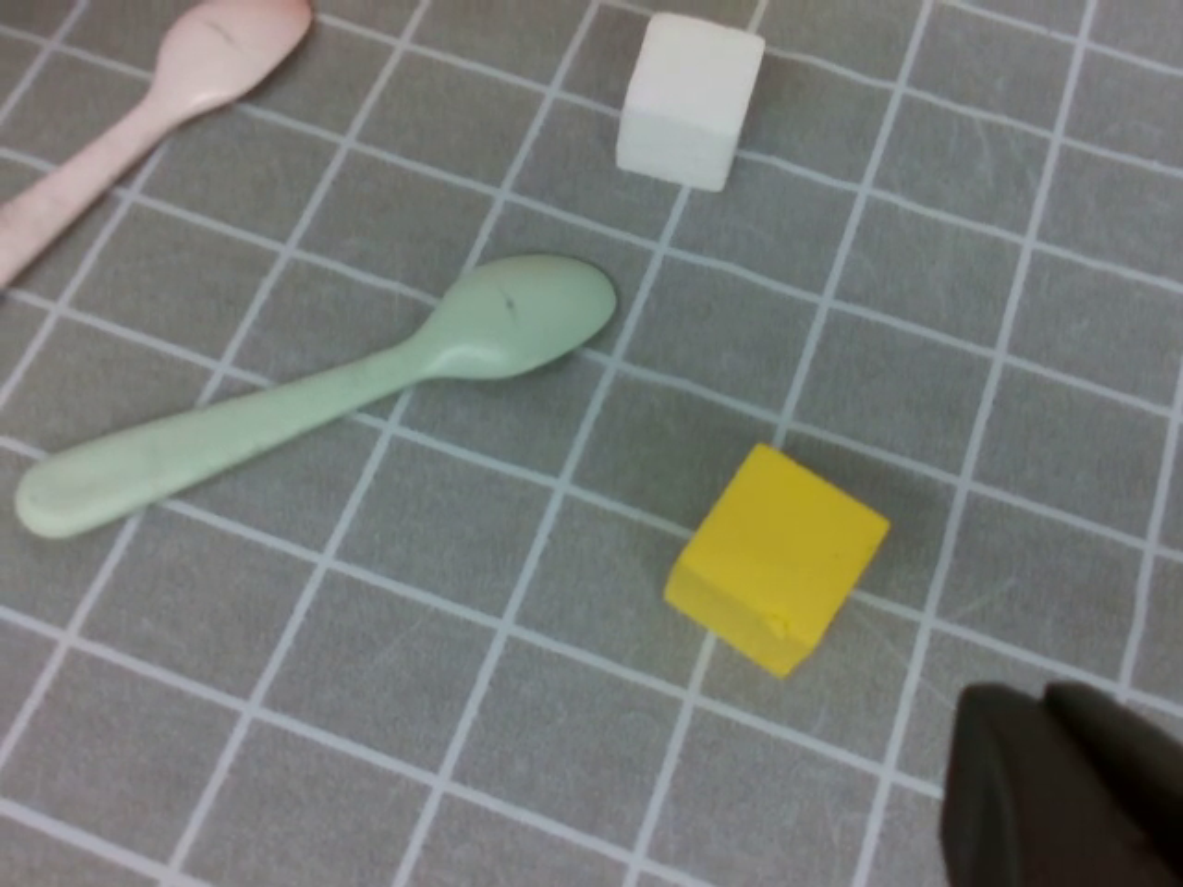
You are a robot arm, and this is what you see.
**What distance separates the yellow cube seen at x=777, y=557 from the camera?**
24.7 cm

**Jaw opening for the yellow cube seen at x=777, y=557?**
3.4 cm

